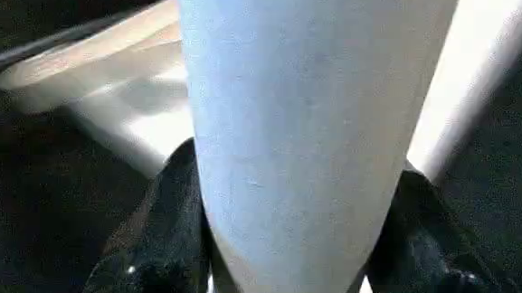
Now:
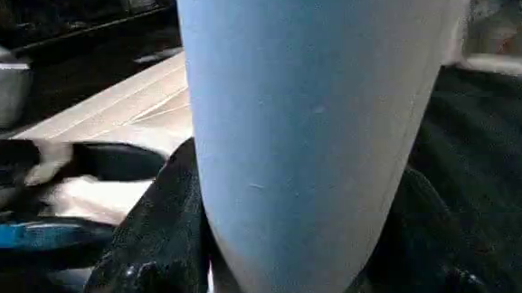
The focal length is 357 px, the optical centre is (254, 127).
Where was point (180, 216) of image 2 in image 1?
on the gripper
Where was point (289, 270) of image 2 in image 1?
moved
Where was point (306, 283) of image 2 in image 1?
moved
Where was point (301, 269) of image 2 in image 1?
moved
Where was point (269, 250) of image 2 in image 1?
moved
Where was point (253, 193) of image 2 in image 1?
moved
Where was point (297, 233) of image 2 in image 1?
moved
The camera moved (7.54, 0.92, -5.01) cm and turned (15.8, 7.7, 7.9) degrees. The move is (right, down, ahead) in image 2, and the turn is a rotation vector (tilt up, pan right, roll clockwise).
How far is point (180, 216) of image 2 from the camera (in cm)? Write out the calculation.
Same point in image 1: it moves with the camera, so can't triangulate
Depth by eye ≈ 6.5 cm
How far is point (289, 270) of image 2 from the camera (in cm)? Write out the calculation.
Same point in image 1: it moved, so can't triangulate
Depth by eye ≈ 6.6 cm
